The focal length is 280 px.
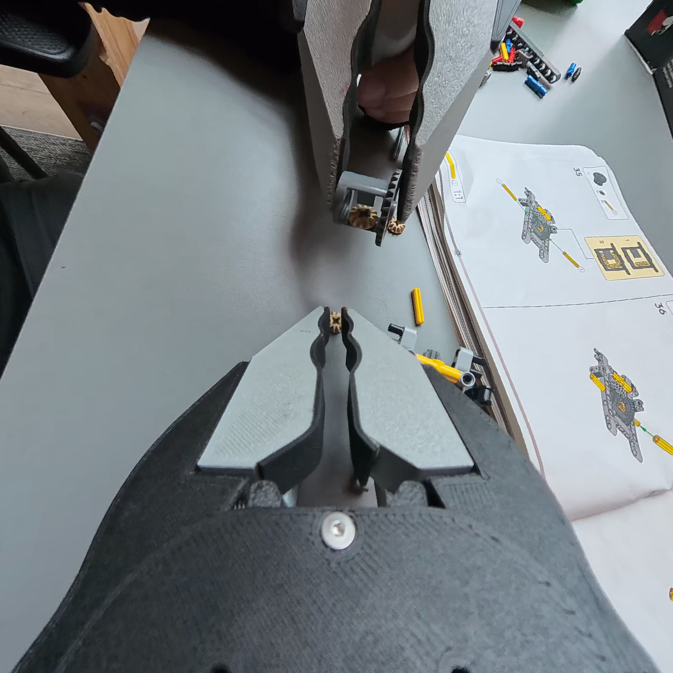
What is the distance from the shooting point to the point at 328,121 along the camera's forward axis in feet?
0.355

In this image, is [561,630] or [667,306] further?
[667,306]

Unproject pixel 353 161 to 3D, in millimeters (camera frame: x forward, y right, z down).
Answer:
(204, 13, -126)

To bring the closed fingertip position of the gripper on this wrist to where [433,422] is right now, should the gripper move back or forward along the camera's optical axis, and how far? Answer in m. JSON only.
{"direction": "back", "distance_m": 0.078}

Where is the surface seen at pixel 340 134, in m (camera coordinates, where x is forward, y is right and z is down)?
(0.107, 0.002, -0.077)

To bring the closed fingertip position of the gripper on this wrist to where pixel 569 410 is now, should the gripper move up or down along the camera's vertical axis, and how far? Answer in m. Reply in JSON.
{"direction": "down", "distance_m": 0.057}

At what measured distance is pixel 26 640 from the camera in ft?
0.339

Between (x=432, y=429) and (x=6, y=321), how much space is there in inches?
11.66

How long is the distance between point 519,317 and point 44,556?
26.2 centimetres

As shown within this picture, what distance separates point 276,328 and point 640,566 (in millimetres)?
234

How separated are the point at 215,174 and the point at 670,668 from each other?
36.1 centimetres

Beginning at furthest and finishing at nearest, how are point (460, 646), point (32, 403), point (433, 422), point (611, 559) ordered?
point (611, 559) > point (32, 403) > point (433, 422) > point (460, 646)

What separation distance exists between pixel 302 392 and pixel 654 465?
21.6cm

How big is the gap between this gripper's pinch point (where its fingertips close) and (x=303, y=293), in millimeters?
26

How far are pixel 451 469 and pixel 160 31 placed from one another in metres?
0.325

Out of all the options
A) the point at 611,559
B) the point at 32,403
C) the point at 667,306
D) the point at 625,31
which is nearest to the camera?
the point at 32,403

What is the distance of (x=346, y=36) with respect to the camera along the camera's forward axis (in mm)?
105

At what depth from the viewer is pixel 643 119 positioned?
0.967ft

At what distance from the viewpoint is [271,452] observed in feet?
0.218

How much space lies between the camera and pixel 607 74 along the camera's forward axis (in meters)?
0.309

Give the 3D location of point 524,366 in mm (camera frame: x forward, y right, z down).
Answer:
(167, 112, 18)

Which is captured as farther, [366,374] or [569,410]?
[569,410]

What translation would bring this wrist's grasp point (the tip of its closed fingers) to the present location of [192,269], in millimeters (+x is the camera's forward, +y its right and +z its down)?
(5, -80, -23)

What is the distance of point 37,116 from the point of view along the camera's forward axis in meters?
0.908

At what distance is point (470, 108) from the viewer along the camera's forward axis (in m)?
0.246

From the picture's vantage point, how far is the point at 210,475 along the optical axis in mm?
63

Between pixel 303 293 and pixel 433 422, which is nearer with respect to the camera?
pixel 433 422
